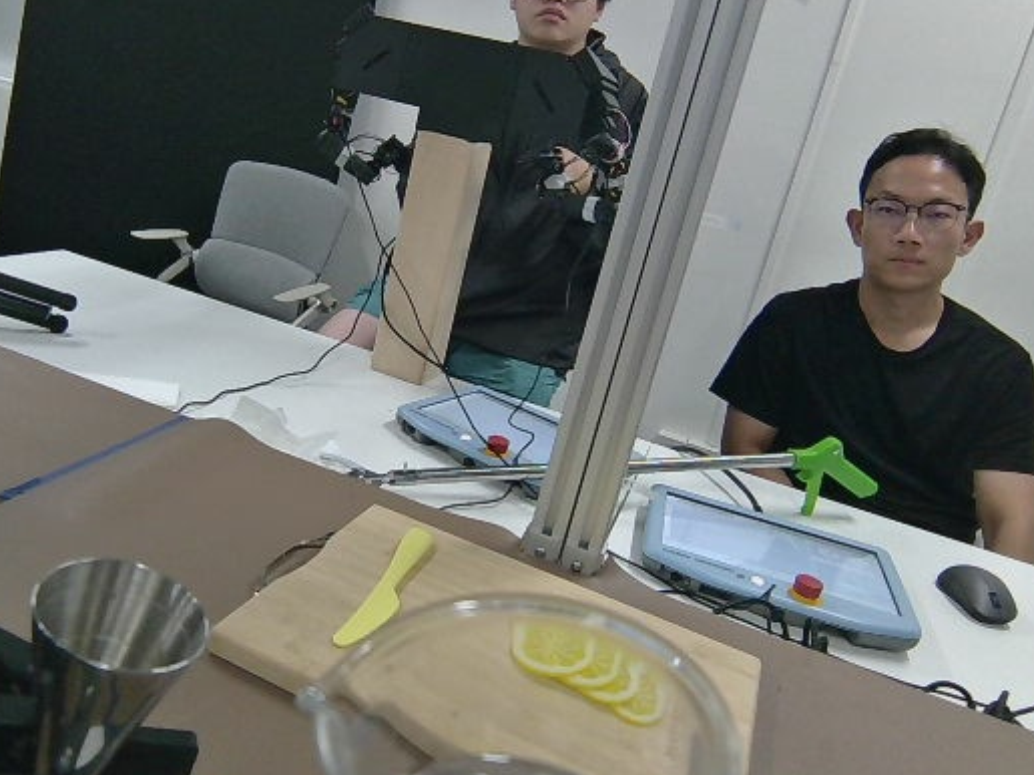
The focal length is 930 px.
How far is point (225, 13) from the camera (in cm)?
276.8
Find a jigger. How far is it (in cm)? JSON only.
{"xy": [121, 629], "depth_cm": 27.5}
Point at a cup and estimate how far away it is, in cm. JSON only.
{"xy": [468, 713], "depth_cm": 23.3}
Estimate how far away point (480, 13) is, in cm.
263.9
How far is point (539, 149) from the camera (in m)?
1.396
